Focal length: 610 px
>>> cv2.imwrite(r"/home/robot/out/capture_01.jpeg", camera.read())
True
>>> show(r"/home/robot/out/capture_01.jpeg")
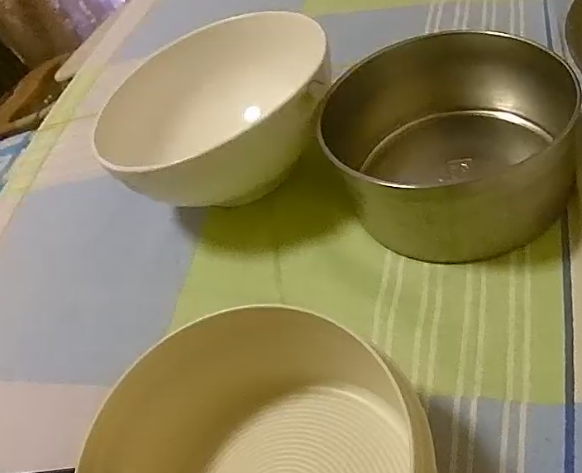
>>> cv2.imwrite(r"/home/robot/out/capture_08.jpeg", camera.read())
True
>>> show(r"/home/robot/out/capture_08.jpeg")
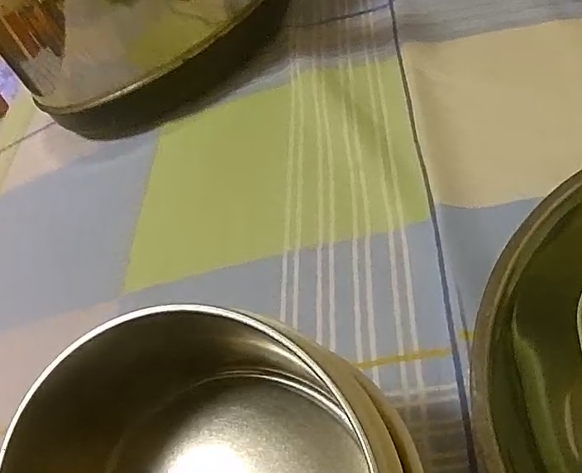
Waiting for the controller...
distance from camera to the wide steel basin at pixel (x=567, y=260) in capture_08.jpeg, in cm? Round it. ~22cm
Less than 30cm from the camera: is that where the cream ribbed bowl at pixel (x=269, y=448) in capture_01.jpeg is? yep
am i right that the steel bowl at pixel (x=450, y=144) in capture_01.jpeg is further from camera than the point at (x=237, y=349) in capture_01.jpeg yep
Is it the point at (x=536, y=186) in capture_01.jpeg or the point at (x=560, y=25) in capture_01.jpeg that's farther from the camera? the point at (x=560, y=25) in capture_01.jpeg
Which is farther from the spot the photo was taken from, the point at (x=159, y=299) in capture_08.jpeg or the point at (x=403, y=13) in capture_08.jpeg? the point at (x=403, y=13) in capture_08.jpeg
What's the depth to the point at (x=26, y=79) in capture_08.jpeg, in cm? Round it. ~44cm
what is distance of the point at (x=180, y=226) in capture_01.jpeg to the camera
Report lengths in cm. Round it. ~33cm
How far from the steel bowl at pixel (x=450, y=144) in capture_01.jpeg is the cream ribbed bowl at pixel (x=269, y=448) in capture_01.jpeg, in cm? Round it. ~17cm
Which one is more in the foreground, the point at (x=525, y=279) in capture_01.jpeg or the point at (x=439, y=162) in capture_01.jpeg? the point at (x=525, y=279) in capture_01.jpeg
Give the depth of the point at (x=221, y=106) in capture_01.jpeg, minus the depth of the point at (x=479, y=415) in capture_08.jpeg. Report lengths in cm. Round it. 15cm
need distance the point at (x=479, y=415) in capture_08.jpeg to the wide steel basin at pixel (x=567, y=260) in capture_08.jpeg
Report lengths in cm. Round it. ~7cm
